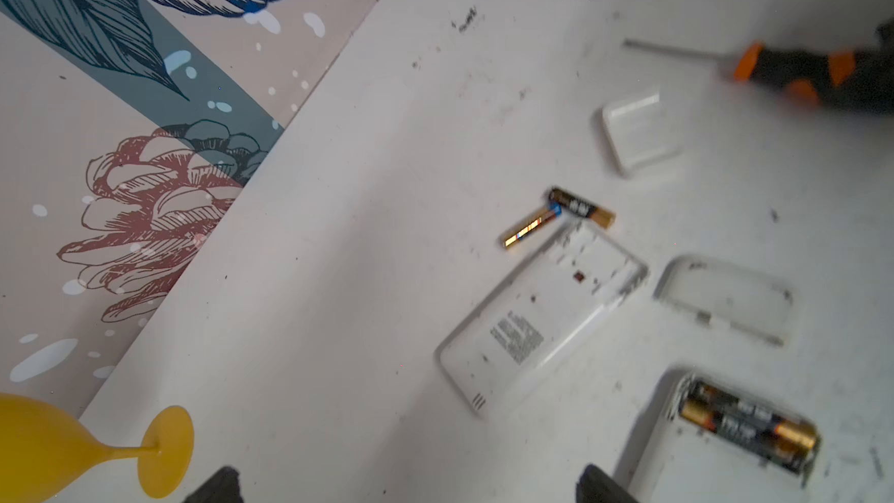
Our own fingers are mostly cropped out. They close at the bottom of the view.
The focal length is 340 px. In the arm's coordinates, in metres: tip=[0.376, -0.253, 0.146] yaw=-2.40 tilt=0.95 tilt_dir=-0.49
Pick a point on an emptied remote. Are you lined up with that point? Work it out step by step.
Emptied remote: at (543, 313)
Where the gripper would land if lowered straight down: (496, 460)
Gap right in the picture ≈ 0.041 m
Gap up in the picture ≈ 0.075 m
Picture right, in the arm's axes = (cos(yaw), sin(yaw)) = (cos(-2.40), sin(-2.40)) = (-0.737, -0.675)
Picture up, in the arm's axes = (-sin(yaw), cos(yaw)) = (0.675, -0.737)
Move = gap right × picture right + gap up × picture up = 0.041 × (-0.737, -0.675) + 0.075 × (0.675, -0.737) = (0.020, -0.083) m
Goal = tip + move = (0.376, -0.253) + (0.020, -0.083) = (0.396, -0.336) m
Length of the move = √(0.020² + (-0.083)²) = 0.085 m
Lined up (within 0.02 m)? 0.085 ≥ 0.02, so no
